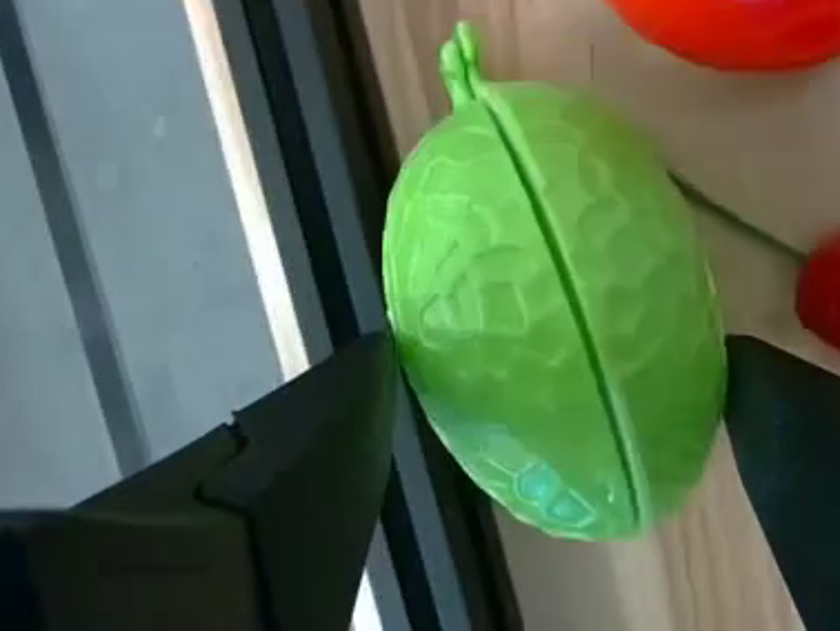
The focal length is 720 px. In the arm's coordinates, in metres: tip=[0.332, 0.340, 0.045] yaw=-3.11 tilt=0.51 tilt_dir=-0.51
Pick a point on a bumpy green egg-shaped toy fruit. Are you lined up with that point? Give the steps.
Bumpy green egg-shaped toy fruit: at (550, 289)
Where the gripper would land: (561, 364)
Error right in the image ≈ 0.006 m
Error up in the image ≈ 0.015 m
Image right, in the arm's axes = (cos(yaw), sin(yaw)) = (cos(-3.11), sin(-3.11)) = (-1.000, -0.032)
Image up, in the arm's axes = (-sin(yaw), cos(yaw)) = (0.032, -1.000)
Move = error right × image right + error up × image up = 0.006 × (-1.000, -0.032) + 0.015 × (0.032, -1.000) = (-0.006, -0.015) m
Goal = tip + move = (0.332, 0.340) + (-0.006, -0.015) = (0.326, 0.325) m
Distance to move = √((-0.006)² + (-0.015)²) = 0.016 m
Lined up (within 0.02 m)? 0.016 < 0.02, so yes
